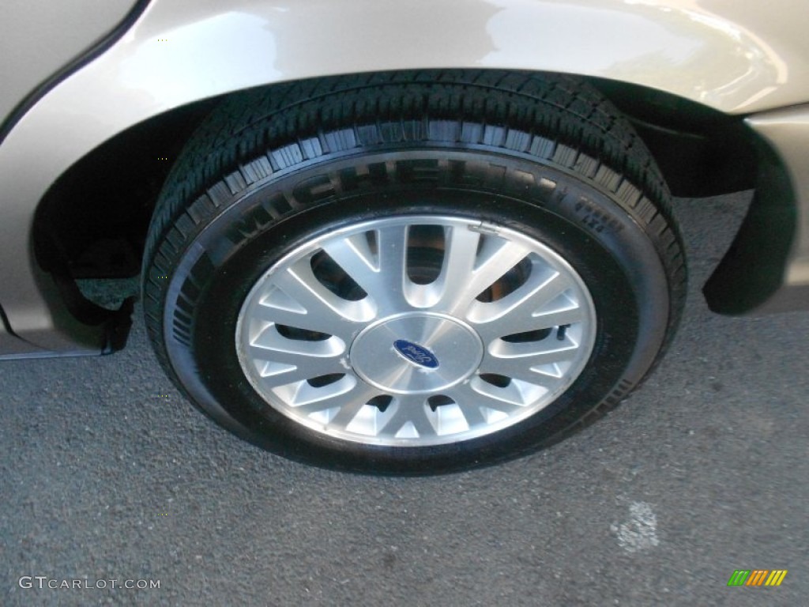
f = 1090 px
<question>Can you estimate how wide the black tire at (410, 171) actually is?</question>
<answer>Approx. 0.58 m.</answer>
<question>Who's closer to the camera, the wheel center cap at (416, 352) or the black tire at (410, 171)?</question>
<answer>The black tire.</answer>
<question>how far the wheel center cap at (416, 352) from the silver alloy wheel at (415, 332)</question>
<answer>Approx. 0.04 m.</answer>
